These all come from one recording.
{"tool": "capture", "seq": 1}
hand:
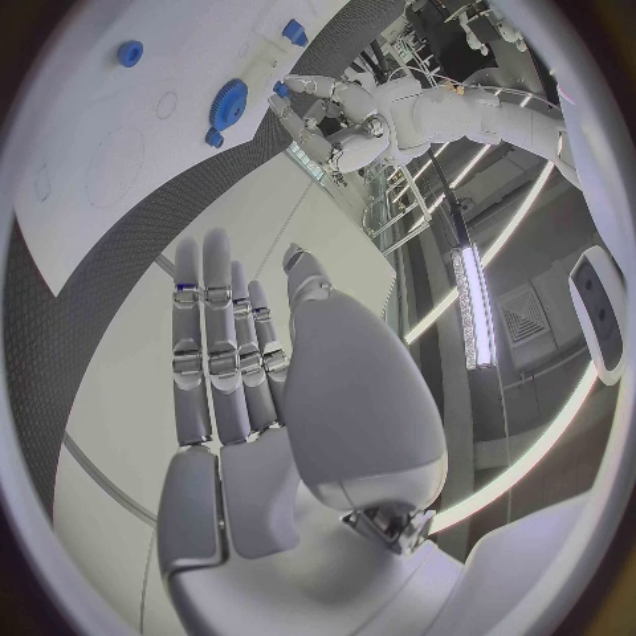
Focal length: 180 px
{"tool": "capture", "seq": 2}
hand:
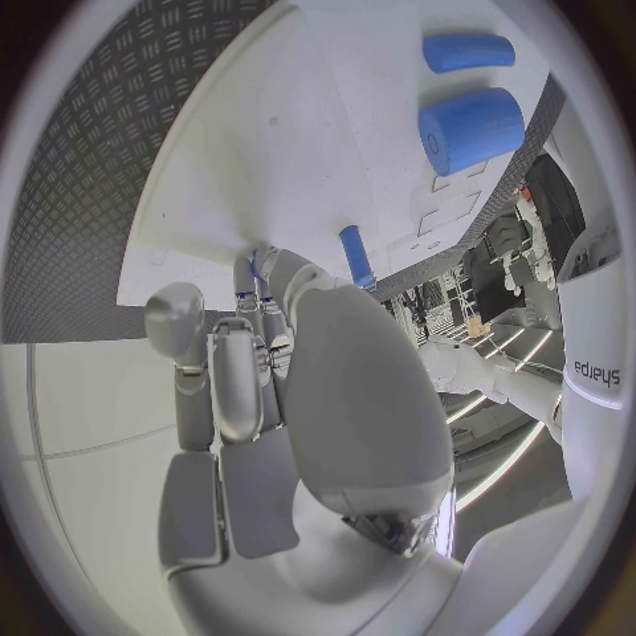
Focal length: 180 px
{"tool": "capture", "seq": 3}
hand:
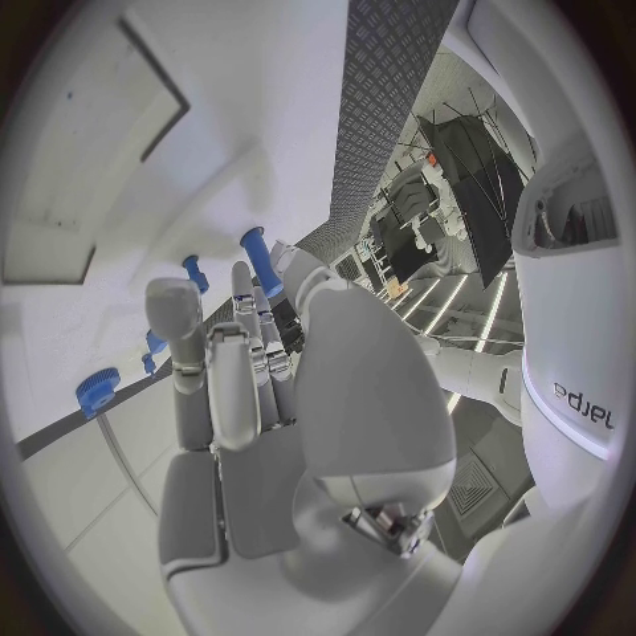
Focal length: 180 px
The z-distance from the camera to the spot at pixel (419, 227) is 2033 millimeters.
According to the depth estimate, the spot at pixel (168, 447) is 653 millimeters from the camera.
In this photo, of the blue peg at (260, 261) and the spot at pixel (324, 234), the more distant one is the spot at pixel (324, 234).
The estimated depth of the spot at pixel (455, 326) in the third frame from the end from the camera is 1789 millimeters.
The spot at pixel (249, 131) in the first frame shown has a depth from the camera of 252 millimeters.
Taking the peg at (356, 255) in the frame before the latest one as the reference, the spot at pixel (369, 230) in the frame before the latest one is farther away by 27 millimeters.
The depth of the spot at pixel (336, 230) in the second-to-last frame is 140 millimeters.
